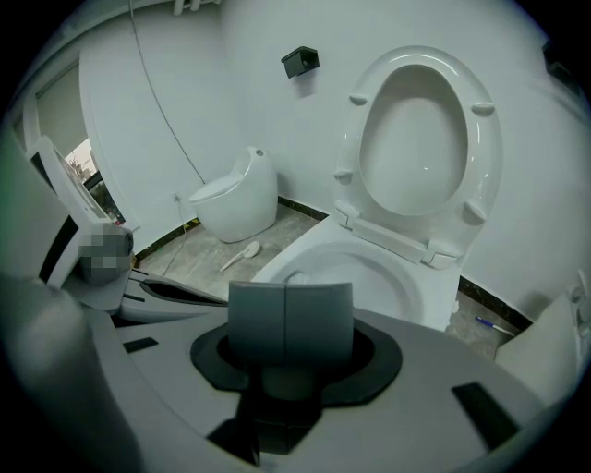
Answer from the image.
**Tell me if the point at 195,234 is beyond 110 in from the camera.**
no

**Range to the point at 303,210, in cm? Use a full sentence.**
Relative to the camera, the point at 303,210 sits at a depth of 121.4 cm.

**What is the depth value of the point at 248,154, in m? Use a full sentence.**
The point at 248,154 lies at roughly 0.834 m from the camera.

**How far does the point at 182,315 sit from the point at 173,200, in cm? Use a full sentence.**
Going straight from the point at 173,200 to the point at 182,315 covers 172.2 cm.

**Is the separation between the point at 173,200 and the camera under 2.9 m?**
yes

